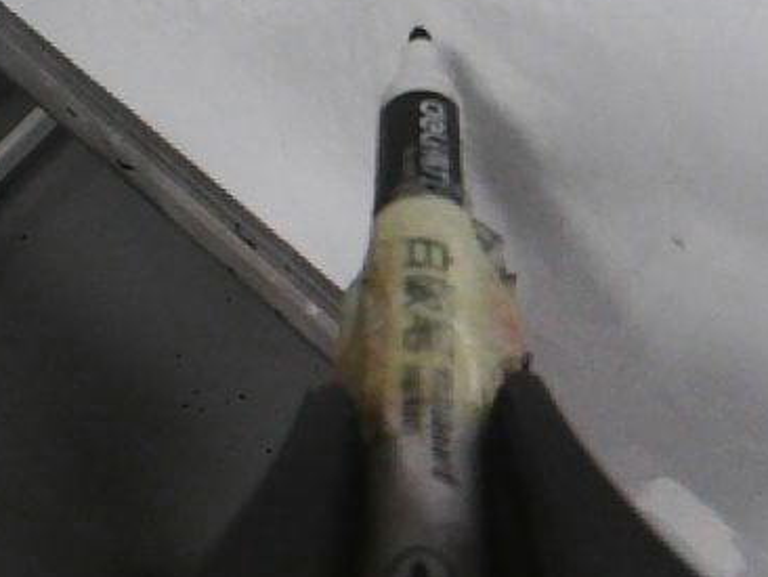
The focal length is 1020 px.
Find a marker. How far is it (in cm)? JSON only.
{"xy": [431, 334], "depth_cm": 12.3}
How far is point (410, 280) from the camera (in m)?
0.132
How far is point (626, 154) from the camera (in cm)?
19.6
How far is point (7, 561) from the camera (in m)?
1.135
